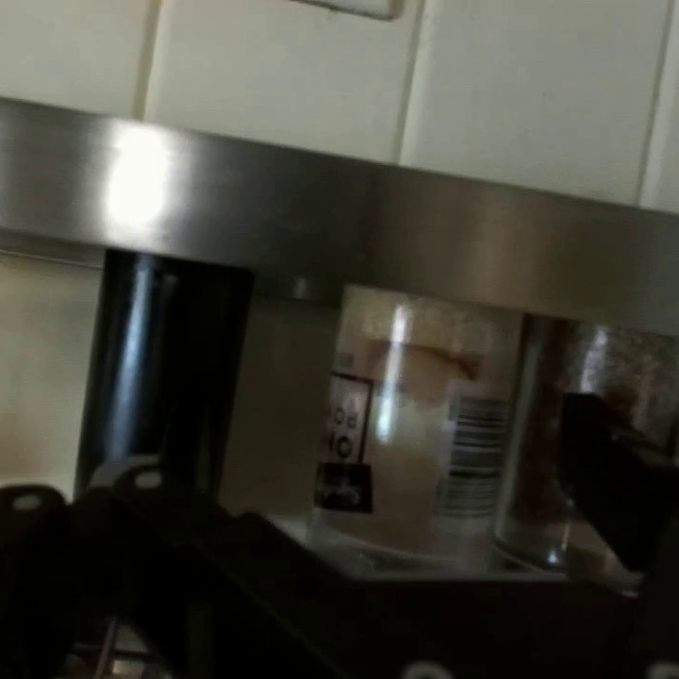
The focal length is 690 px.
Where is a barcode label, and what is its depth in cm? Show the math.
Location: (469, 484)
Edges: (463, 516), (478, 398)
Apparent size = √((478 − 463)² + (516 − 398)²) = 119 px
True size ≈ 2.7 cm
Depth = focal length × true size / apparent size = 690 × 2.7 / 119 = 15.7 cm
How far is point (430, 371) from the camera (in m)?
0.154
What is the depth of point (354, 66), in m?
0.223
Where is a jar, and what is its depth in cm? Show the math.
Location: (427, 350)
Edges: (324, 426), (502, 451)
Apparent size = √((502 − 324)² + (451 − 426)²) = 180 px
True size ≈ 4.2 cm
Depth = focal length × true size / apparent size = 690 × 4.2 / 180 = 16.1 cm
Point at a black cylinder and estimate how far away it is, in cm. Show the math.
Location: (172, 303)
Edges: (90, 370), (234, 390)
Apparent size = √((234 − 90)² + (390 − 370)²) = 145 px
True size ≈ 3.8 cm
Depth = focal length × true size / apparent size = 690 × 3.8 / 145 = 18.1 cm
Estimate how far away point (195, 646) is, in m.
0.109
